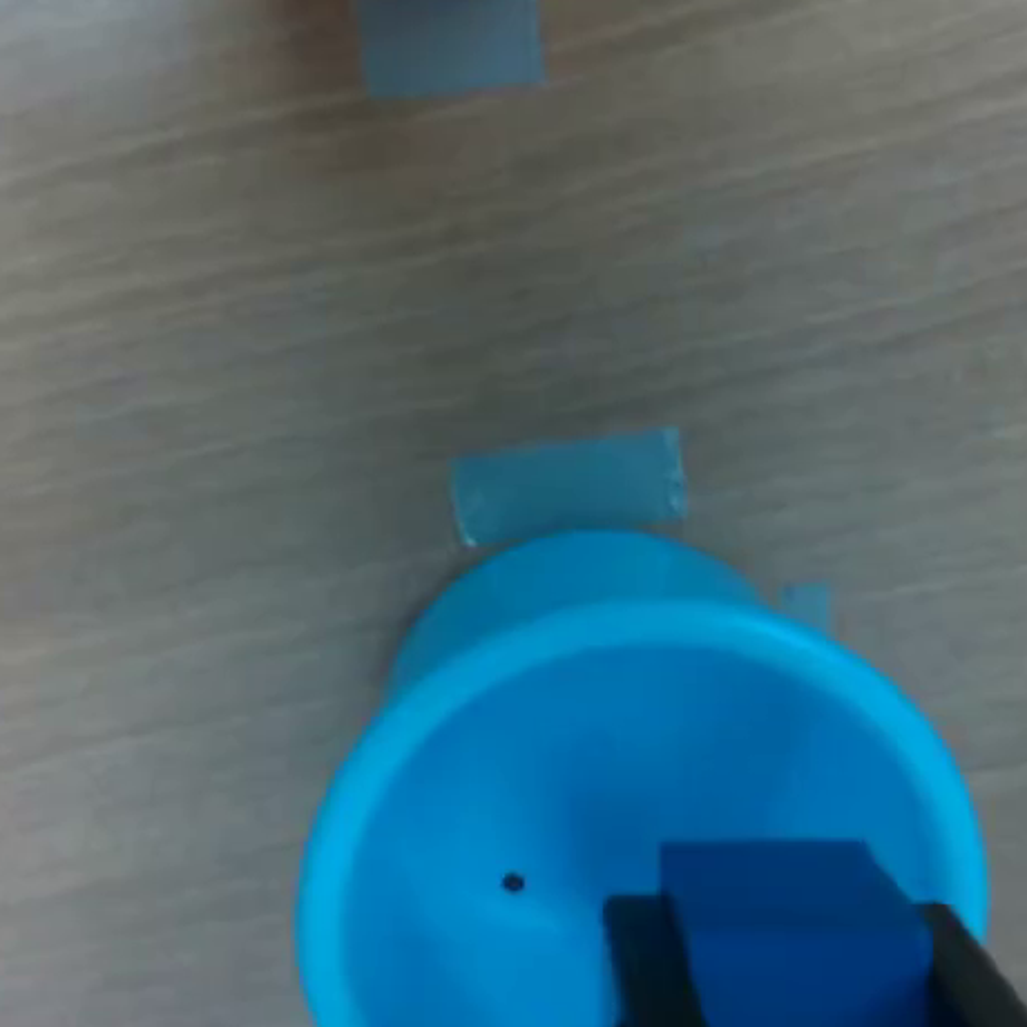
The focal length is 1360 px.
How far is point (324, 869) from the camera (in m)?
0.194
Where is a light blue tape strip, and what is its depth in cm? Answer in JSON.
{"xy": [621, 478], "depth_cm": 25.9}
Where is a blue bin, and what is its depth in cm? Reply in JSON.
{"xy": [601, 702], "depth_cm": 26.5}
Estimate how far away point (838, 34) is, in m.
0.240
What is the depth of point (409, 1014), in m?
0.225
